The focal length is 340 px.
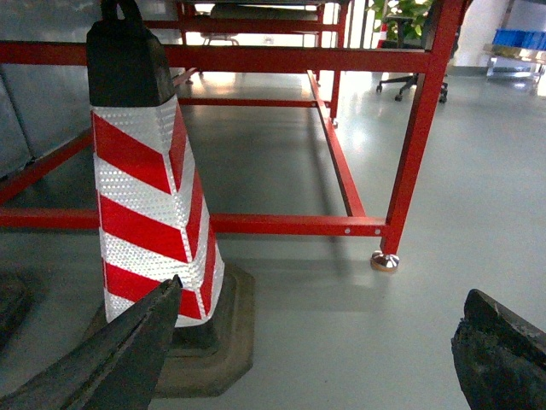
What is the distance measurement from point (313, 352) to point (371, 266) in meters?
0.337

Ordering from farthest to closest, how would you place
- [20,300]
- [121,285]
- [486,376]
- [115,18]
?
1. [20,300]
2. [121,285]
3. [115,18]
4. [486,376]

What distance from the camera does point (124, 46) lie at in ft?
1.511

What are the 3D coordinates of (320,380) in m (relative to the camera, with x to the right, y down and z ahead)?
(0.082, 0.336, 0.678)

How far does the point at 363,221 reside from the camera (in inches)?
35.72

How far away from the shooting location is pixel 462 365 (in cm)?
8.5

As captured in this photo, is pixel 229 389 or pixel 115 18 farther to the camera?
pixel 229 389

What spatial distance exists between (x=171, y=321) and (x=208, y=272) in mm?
601

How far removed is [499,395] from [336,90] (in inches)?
79.51

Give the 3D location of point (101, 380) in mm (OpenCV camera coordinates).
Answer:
(-34, 33, 66)

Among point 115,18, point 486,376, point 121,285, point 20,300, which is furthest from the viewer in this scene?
point 20,300

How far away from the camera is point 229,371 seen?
662 millimetres

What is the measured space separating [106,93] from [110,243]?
0.244 m

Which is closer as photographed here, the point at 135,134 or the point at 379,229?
the point at 135,134

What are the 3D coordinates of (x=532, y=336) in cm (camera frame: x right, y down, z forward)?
(5.5, 2.7, 7.4)

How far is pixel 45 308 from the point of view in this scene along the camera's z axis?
804 millimetres

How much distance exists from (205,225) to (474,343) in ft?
2.052

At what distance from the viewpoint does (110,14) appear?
1.564 feet

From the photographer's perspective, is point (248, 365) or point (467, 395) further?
point (248, 365)

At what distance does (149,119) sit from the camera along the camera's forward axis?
1.624 ft

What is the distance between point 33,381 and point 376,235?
89.8cm

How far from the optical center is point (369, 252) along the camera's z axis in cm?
102.1

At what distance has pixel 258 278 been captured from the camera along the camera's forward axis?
0.918 m
